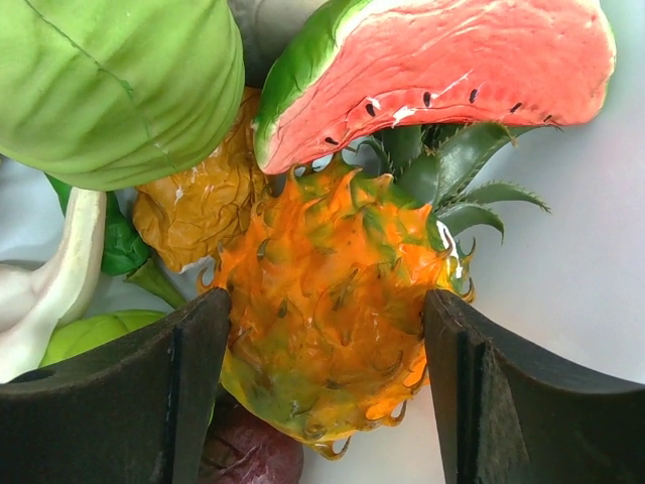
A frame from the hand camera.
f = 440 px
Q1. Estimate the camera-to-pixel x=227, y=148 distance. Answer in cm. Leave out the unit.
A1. 19.2

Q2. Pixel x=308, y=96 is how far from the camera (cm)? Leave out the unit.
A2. 14.7

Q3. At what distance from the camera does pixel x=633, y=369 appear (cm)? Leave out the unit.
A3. 12.5

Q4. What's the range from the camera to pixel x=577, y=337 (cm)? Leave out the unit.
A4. 14.2

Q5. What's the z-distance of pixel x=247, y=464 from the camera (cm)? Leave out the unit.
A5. 18.5

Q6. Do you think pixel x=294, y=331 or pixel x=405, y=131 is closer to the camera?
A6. pixel x=294, y=331

